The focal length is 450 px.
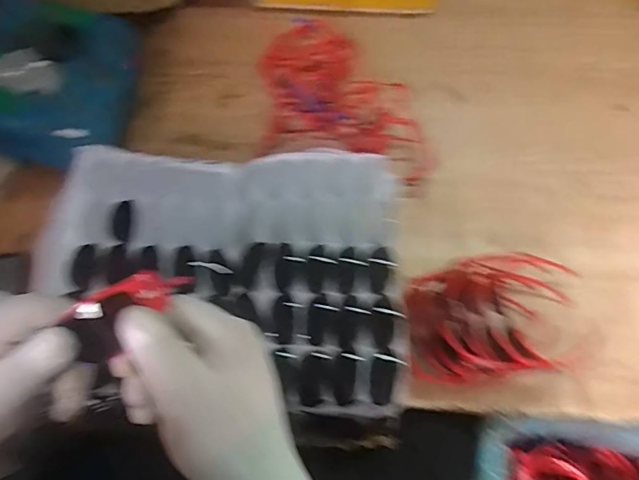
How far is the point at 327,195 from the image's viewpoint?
526 mm

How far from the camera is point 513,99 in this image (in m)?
0.760

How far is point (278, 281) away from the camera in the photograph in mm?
497

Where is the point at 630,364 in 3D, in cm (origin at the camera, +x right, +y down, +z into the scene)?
(37.5, 15.0, 56.0)

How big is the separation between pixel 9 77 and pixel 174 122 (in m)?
0.226

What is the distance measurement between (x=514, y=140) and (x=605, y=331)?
0.313m

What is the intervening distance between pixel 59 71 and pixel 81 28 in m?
0.103

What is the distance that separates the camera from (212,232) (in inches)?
20.37

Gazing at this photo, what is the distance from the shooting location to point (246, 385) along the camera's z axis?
235mm

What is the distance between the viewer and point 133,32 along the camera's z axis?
2.390 feet

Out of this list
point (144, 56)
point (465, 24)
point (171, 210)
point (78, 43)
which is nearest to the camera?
point (171, 210)

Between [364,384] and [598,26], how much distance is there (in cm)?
81.6

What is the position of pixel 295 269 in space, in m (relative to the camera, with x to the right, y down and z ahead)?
(-0.027, 0.033, 0.503)

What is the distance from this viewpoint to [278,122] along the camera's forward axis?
28.02 inches

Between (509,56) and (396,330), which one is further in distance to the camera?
(509,56)

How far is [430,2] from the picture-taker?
815mm

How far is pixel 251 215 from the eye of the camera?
51.9cm

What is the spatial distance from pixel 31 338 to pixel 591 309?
63.1 cm

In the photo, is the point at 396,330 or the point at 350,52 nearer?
the point at 396,330

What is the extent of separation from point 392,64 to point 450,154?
0.623ft

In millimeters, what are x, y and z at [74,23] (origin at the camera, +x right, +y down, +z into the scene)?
(-372, -328, 674)

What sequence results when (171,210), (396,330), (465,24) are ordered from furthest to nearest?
(465,24), (171,210), (396,330)

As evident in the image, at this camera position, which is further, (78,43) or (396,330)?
(78,43)
